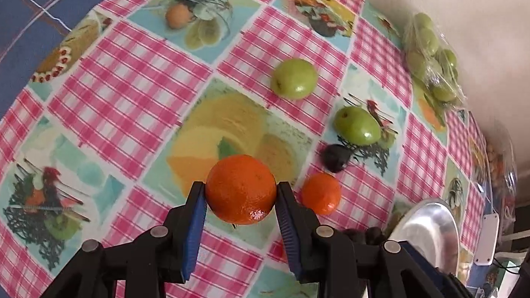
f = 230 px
Range to the orange at (240, 186)? About 10.5 centimeters
Does the orange at (240, 186) fit in 6 centimeters of space side to side? True or false? True
